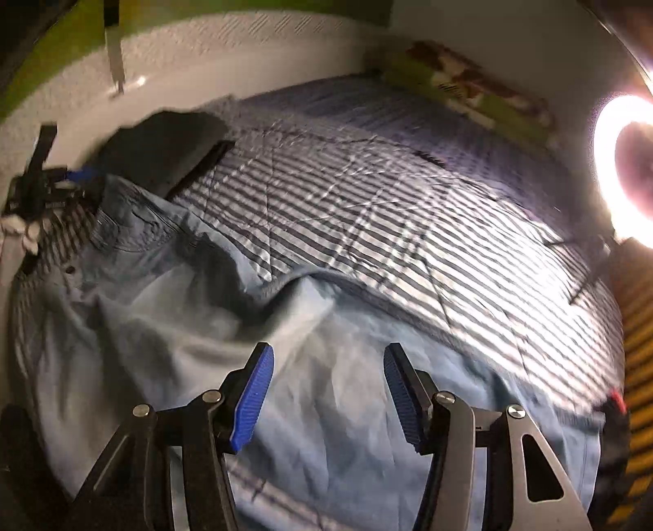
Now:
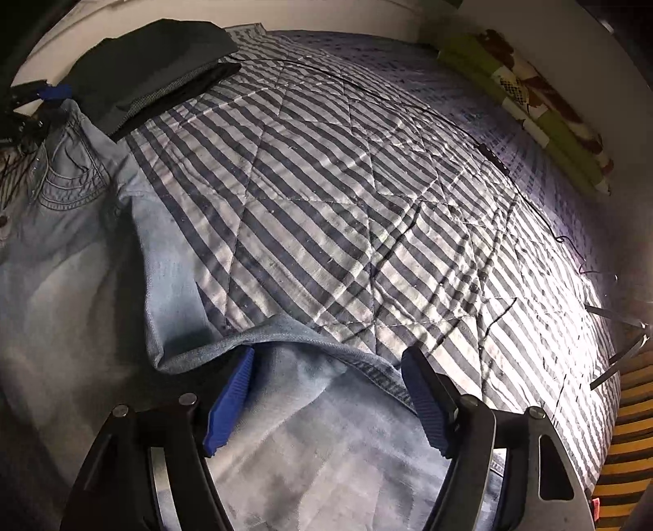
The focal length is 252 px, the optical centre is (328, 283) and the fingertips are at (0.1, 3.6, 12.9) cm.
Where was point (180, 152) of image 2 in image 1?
[218, 207]
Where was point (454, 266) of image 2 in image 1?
[400, 235]
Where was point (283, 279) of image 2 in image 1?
[299, 260]
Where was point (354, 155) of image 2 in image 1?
[326, 188]
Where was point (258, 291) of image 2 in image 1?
[287, 268]
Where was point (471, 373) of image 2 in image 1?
[427, 292]
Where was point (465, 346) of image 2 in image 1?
[418, 277]
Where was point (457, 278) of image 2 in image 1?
[403, 241]
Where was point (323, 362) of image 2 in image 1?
[328, 287]
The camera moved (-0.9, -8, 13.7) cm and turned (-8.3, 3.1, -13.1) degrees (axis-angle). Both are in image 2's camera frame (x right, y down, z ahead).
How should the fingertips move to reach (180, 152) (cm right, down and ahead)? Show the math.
Same point in image 1: (218, 207)
Lens distortion: too large to triangulate
Depth ≈ 19.3 cm
Right of the camera ≈ -14.7 cm
Down from the camera ≈ -12.9 cm
From the fingertips = (right, down, depth) − fingertips = (-14.7, -12.9, 19.3) − (0.1, 3.6, 12.9) = (-14.8, -16.5, 6.4) cm
Between the fingers? no
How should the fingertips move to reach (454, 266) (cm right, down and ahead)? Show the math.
Same point in image 1: (400, 235)
Lens distortion: too large to triangulate
Depth ≈ 20.8 cm
Right of the camera ≈ 11.4 cm
Down from the camera ≈ -1.5 cm
From the fingertips = (right, down, depth) − fingertips = (11.4, -1.5, 20.8) − (0.1, 3.6, 12.9) = (11.3, -5.1, 7.9) cm
Between the fingers? no
